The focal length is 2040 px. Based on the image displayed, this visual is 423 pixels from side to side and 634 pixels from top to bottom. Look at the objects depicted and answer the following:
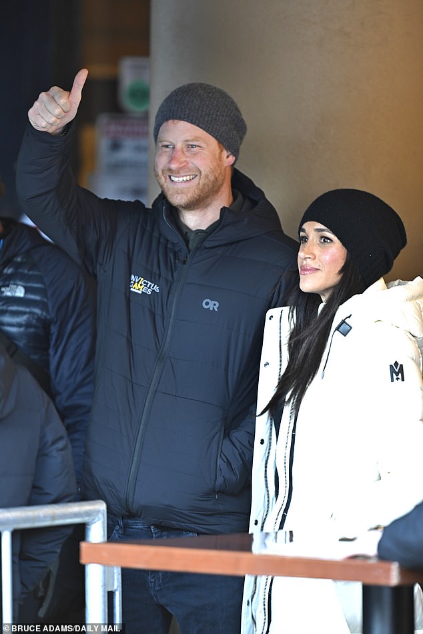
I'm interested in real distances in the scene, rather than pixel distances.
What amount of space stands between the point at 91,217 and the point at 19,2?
7.23m

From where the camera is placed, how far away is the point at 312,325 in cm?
569

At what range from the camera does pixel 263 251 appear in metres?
6.66

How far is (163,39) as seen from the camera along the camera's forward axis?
852cm

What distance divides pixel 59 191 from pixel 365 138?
2120 millimetres

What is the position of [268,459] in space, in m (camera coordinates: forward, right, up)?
(5.88, 0.16, -0.41)

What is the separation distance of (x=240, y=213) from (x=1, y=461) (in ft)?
3.72

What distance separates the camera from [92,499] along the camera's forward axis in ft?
20.8

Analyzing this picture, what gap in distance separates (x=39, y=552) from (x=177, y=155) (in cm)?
140

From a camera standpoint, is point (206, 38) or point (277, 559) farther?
point (206, 38)

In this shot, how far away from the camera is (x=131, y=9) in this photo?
48.1ft

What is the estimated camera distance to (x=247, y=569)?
3.56 meters

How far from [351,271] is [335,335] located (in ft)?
0.79

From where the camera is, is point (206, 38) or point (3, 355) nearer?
point (3, 355)

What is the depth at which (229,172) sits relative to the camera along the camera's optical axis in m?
7.13

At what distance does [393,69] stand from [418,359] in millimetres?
3203

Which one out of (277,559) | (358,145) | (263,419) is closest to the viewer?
(277,559)

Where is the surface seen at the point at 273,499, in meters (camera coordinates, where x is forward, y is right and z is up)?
(5.80, 0.17, -0.52)

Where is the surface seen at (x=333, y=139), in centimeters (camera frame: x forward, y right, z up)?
(824, 49, 72)

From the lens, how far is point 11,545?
5023 millimetres

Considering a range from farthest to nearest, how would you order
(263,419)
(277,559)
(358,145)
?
(358,145) → (263,419) → (277,559)

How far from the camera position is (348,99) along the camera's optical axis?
8.23 m
